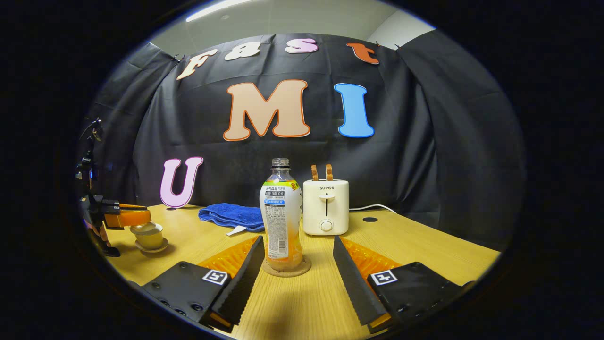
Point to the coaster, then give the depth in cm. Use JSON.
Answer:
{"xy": [286, 270], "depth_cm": 11.1}

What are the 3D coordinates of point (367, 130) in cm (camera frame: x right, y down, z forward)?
(15.0, -11.3, 31.4)

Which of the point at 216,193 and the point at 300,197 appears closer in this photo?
the point at 300,197

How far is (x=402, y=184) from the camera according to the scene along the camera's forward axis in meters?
0.294

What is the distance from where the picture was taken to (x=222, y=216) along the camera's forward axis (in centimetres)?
24.6

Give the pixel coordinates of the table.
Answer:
(306, 302)

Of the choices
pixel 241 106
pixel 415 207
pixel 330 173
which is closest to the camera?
pixel 330 173

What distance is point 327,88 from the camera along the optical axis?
0.325 metres

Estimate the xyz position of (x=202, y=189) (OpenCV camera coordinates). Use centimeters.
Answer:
(-28.2, 4.9, 35.9)

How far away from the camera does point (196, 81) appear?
365 millimetres

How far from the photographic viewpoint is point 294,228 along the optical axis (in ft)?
0.369

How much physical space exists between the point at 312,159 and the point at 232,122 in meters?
0.231

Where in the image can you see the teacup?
(147, 239)

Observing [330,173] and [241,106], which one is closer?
[330,173]

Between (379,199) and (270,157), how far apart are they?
275 mm

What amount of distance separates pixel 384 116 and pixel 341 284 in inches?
14.96

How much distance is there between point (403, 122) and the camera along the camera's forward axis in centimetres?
29.1

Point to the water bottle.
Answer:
(282, 217)

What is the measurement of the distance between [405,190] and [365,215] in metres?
0.121

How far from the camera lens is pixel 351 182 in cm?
32.0

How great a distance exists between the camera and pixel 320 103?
0.326m
